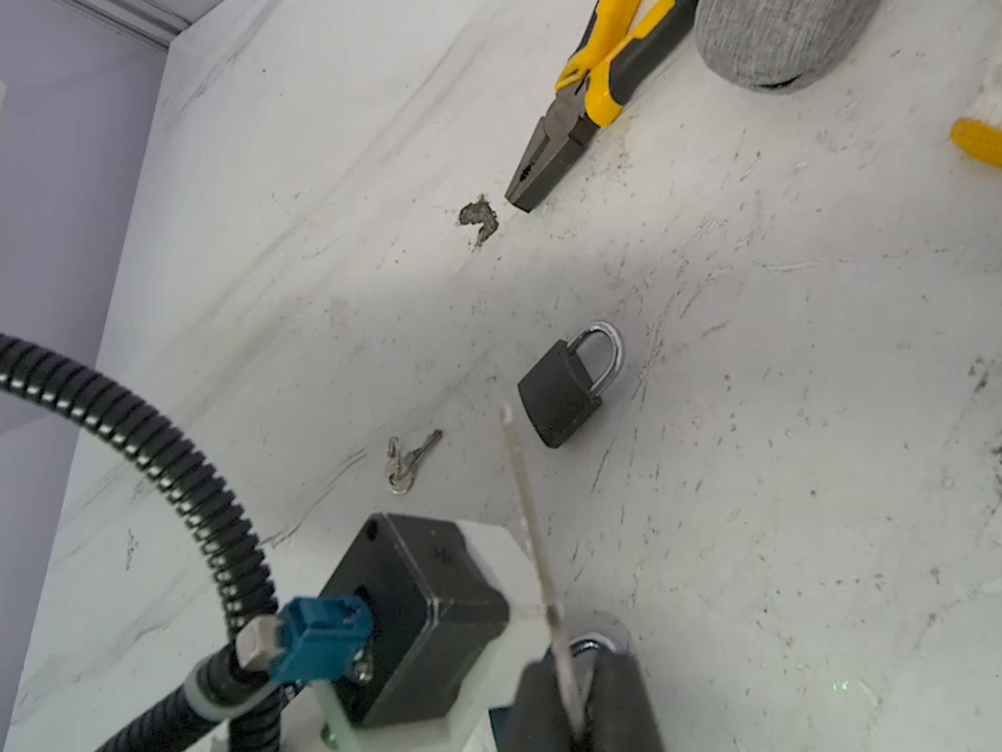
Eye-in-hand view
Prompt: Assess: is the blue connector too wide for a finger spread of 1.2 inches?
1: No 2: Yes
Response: 1: No

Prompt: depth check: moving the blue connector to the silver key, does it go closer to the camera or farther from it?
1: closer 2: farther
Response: 2: farther

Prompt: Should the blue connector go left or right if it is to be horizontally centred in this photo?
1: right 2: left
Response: 1: right

